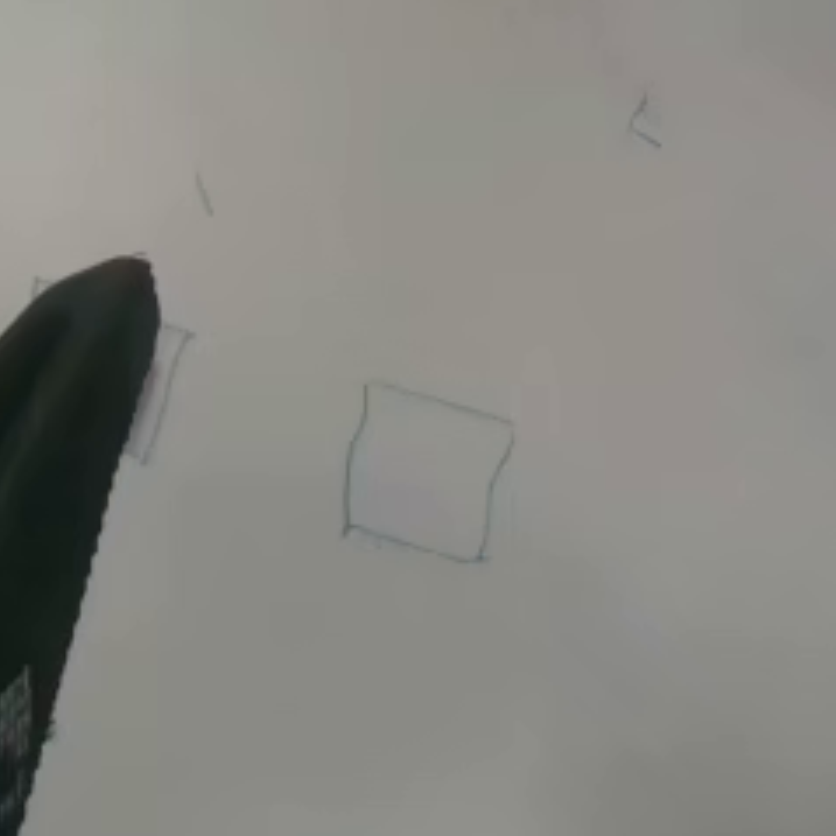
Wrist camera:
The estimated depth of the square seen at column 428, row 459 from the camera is 36.8 cm.
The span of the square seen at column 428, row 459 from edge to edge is 4.6 cm.
